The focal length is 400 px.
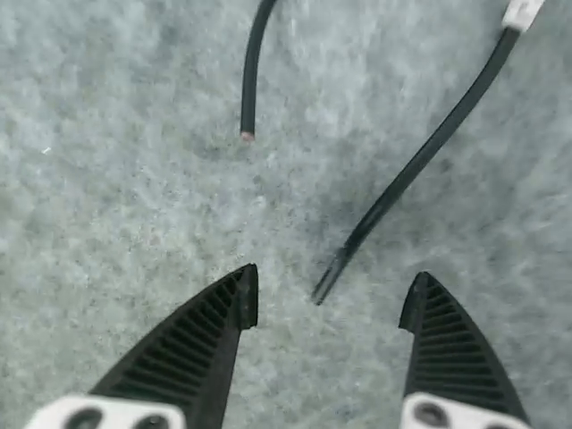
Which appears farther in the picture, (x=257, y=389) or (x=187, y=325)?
(x=257, y=389)

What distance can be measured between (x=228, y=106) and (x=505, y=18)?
4.25 inches

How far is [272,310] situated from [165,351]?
3.03 inches

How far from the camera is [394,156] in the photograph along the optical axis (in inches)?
6.15

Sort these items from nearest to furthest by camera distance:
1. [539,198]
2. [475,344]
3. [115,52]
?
[475,344]
[115,52]
[539,198]

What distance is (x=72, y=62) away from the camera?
5.57 inches

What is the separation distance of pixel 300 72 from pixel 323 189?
4.4cm

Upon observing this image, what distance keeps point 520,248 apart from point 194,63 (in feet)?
0.485

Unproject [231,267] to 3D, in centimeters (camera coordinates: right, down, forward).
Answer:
(-2.5, 2.1, 15.9)

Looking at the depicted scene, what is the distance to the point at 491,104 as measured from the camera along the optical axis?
158 millimetres

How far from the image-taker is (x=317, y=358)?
0.556 ft

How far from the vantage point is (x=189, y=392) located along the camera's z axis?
0.271 feet

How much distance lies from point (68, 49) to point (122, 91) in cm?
2.3

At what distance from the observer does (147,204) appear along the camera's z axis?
152 mm

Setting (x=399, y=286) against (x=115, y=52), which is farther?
(x=399, y=286)

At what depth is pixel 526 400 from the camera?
180 millimetres

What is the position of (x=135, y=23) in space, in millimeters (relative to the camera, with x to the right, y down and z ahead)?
(-55, -67, 141)

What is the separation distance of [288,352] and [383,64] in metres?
0.120

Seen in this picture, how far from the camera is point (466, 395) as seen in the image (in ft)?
0.261

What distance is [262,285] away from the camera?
0.161m

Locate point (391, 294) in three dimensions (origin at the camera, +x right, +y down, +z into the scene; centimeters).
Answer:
(4.0, 3.3, 16.6)

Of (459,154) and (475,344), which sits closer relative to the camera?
(475,344)

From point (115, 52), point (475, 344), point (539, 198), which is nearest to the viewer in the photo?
point (475, 344)
